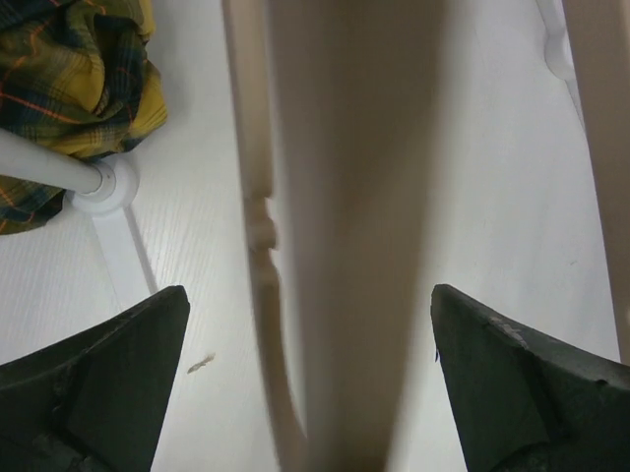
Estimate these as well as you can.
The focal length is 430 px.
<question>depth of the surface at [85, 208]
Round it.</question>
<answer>0.37 m</answer>
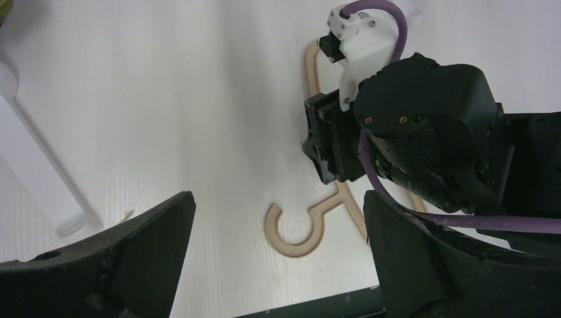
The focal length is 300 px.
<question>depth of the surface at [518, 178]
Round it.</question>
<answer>0.18 m</answer>
